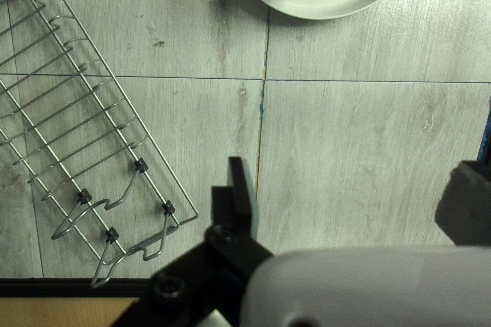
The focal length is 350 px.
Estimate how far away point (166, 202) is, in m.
0.478
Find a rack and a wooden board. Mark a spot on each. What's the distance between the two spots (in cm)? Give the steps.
Rack: at (87, 206), depth ≈ 48.3 cm
Wooden board: at (410, 40), depth ≈ 43.3 cm
Gap across the image ≈ 47.2 cm
Depth gap = 48.3 - 43.3 = 5.0 cm
Distance = sqrt(gap across the image^2 + depth gap^2) = sqrt(47.2^2 + 5.0^2) = 47.5 cm
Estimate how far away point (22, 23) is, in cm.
40.8
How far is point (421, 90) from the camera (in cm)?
45.2
